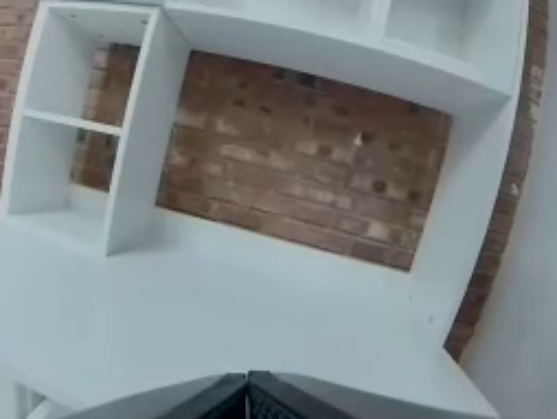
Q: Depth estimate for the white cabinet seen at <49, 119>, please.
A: Looks like 63.4 cm.
